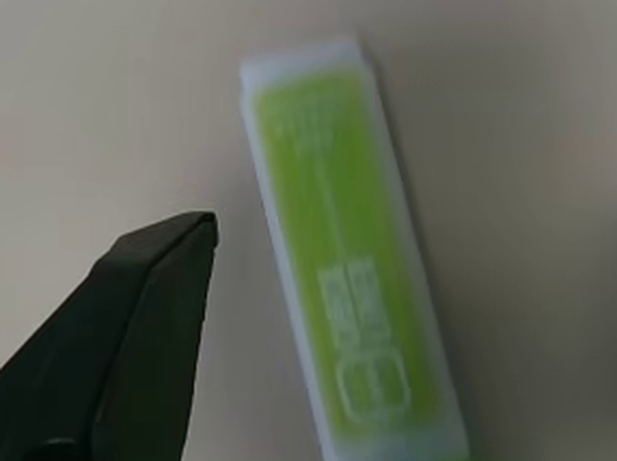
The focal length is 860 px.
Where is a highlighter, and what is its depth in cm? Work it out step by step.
Location: (354, 289)
Opposite edges: (293, 333), (429, 299)
Apparent size = sqrt((429 - 293)^2 + (333 - 299)^2) = 140 px
Real size ≈ 2.5 cm
Distance from the camera = focal length * real size / apparent size = 860 * 2.5 / 140 = 15.4 cm
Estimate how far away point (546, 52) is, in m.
0.16
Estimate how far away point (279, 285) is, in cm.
16.1
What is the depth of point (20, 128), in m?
0.17
